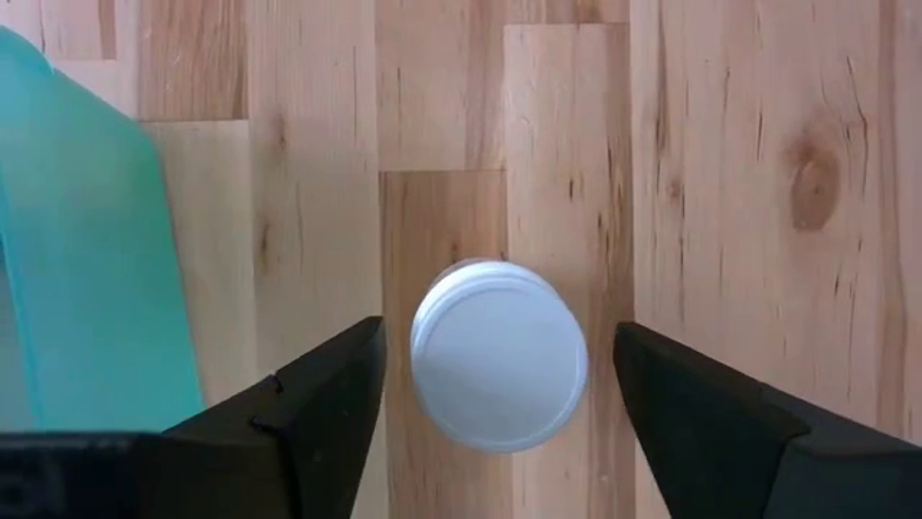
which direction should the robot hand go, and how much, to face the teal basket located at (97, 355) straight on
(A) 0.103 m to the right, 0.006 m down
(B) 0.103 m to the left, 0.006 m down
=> B
